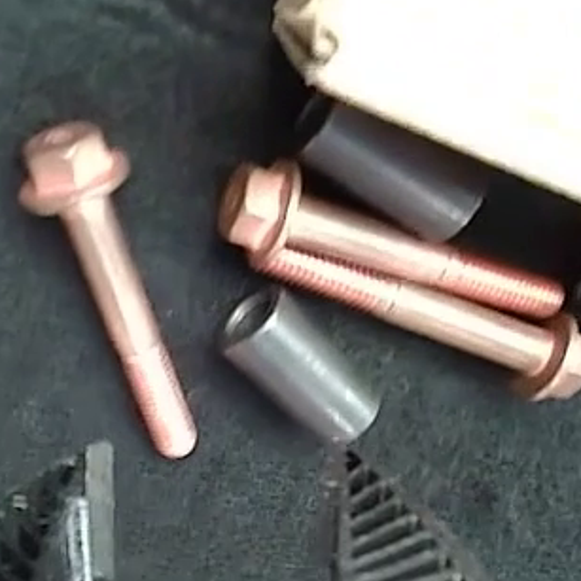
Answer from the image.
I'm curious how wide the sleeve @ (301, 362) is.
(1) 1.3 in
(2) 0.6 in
(2)
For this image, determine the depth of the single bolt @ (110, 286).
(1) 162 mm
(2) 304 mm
(1)
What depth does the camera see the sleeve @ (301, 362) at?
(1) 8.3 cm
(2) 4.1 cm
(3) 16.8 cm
(3)
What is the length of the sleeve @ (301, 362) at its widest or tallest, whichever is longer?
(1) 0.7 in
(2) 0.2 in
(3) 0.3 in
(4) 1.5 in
(4)
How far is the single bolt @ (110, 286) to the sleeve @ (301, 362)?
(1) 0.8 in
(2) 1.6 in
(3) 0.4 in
(2)
